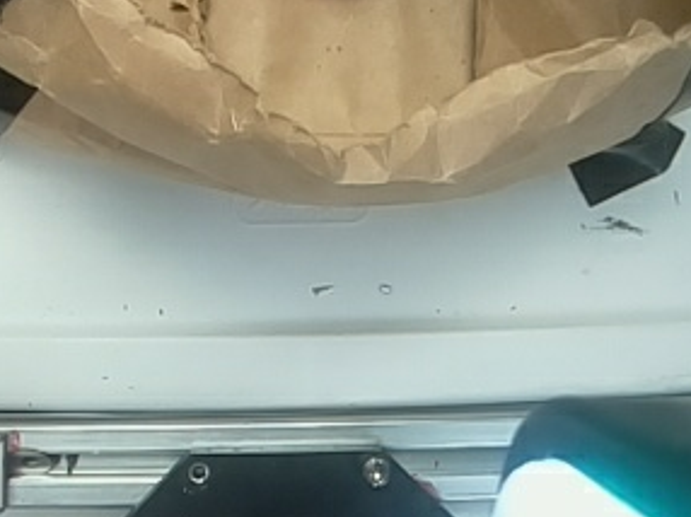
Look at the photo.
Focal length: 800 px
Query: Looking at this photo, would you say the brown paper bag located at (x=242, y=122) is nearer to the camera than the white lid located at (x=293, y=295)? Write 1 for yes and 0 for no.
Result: 1
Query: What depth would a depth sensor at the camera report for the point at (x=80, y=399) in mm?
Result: It's roughly 273 millimetres from the lens.
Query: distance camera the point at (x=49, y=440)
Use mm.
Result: The depth is 272 millimetres.
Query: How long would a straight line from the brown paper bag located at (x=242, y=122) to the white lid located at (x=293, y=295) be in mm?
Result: Looks like 133 millimetres.
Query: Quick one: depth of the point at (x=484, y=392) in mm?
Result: It's about 297 millimetres away.
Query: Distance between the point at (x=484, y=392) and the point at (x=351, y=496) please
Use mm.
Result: Somewhere around 62 millimetres.
